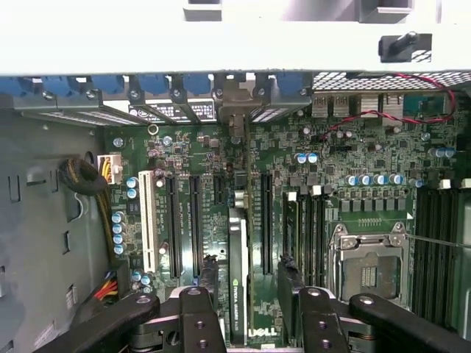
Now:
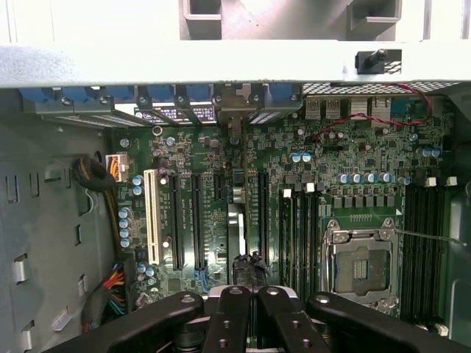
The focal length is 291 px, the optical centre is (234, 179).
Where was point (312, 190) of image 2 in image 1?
[319, 192]
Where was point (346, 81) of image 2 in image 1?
[368, 70]
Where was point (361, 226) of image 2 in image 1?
[370, 230]
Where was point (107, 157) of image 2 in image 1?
[99, 157]
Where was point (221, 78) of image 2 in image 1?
[222, 67]
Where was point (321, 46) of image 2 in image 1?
[340, 30]
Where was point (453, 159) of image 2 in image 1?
[468, 160]
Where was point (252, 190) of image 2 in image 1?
[255, 193]
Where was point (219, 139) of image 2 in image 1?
[219, 138]
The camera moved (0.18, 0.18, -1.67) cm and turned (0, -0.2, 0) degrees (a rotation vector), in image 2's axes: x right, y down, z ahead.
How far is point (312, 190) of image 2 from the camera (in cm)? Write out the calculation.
In image 1: (319, 192)
Lens distortion: small
With the camera's turn undone = (319, 192) rotated by (0, 0.2, 0) degrees = (320, 192)
Disparity in x = 320 − 312 = 8 px, too small to triangulate
Depth ≈ 25.5 cm
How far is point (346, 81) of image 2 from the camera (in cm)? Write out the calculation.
In image 1: (368, 70)
Lens distortion: small
With the camera's turn undone = (368, 70) rotated by (0, 0.2, 0) degrees = (369, 70)
Disparity in x = 369 − 346 = 23 px
Pixels from centre = 369 − 234 = 135 px
Depth = (focal length × move right − pixels from centre × move ahead) / disparity = (291 × 0.18 − 135 × (-1.67)) / 23 = (52.38 − (-225.45)) / 23 = 277.83 / 23 = 12.1 cm
